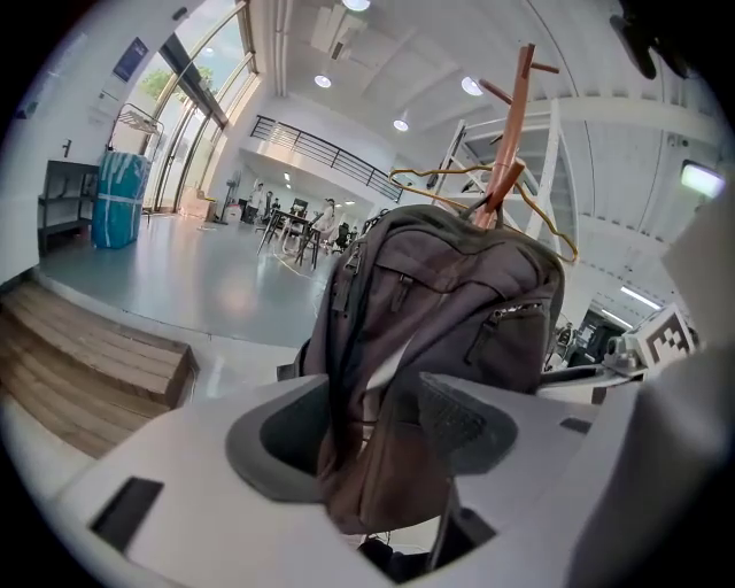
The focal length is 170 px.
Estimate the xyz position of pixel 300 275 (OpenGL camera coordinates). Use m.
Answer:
(-0.945, 0.238, -2.219)

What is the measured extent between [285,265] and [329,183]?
4032mm

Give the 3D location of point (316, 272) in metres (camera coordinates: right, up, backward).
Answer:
(-0.836, 0.308, -2.584)

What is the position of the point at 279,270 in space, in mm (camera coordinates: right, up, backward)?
(-1176, 288, -2074)

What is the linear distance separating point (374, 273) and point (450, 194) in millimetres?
919

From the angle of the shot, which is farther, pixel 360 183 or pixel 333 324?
pixel 360 183

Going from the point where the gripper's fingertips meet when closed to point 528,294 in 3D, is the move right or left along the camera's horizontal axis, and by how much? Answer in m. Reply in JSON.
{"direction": "right", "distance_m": 0.164}

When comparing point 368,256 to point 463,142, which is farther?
point 463,142

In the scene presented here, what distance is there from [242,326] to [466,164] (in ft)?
5.552

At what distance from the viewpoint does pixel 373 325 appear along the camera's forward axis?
175 millimetres

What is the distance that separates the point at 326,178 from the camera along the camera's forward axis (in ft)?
15.926

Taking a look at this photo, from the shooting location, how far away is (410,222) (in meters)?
0.191

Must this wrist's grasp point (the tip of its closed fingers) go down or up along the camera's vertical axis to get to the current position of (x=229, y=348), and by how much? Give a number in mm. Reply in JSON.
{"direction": "down", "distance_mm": 260}

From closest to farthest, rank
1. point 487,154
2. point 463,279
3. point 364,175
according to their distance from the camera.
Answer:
point 463,279, point 487,154, point 364,175

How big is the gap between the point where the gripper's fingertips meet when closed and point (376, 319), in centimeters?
7.0

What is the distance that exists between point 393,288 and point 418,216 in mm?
96

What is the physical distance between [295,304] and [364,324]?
4.840 feet

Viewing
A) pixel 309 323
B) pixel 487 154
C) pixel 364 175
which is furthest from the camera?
pixel 364 175

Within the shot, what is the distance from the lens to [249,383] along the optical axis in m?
0.828

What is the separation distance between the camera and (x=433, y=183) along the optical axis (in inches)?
33.37

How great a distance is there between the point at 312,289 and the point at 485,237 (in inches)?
75.35

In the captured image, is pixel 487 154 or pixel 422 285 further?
pixel 487 154

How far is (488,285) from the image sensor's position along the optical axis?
15.8 cm

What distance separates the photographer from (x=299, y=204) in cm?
407.8

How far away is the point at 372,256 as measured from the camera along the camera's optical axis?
181mm

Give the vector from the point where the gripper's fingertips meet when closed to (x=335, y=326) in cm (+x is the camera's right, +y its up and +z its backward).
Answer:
(-4.4, 1.8, -6.5)

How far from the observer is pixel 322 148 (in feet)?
14.715
